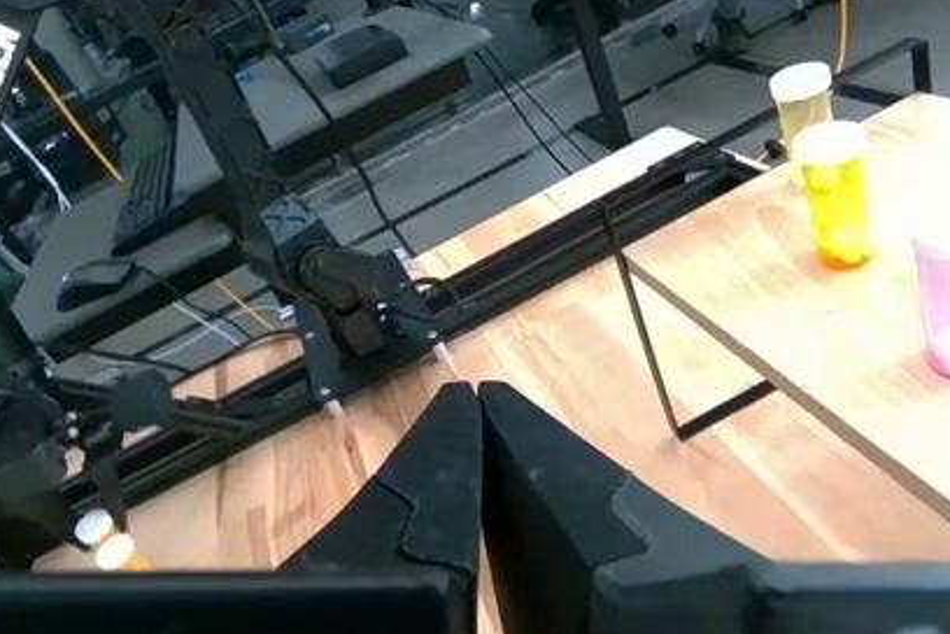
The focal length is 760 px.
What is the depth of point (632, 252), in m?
0.416
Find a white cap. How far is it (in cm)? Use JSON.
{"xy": [804, 80], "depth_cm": 36.8}
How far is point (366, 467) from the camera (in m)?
0.596
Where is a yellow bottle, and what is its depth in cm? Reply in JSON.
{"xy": [834, 141], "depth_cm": 32.2}
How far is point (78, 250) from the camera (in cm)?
117.3
